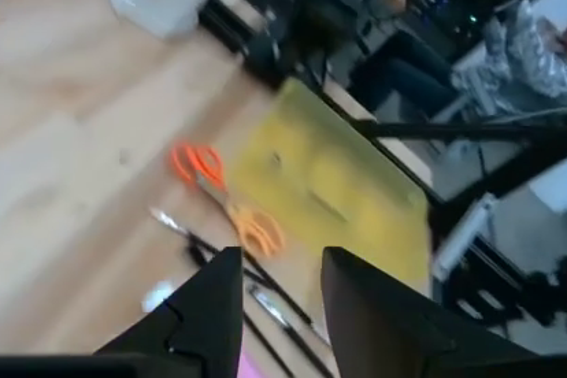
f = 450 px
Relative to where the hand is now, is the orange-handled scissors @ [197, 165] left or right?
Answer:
Left
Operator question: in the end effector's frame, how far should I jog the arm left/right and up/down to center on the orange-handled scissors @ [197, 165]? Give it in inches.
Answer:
Left: 2.6 in, then down: 3.3 in
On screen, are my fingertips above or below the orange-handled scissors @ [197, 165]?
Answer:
Below
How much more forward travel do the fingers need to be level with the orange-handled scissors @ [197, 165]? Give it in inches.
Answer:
14.5 in
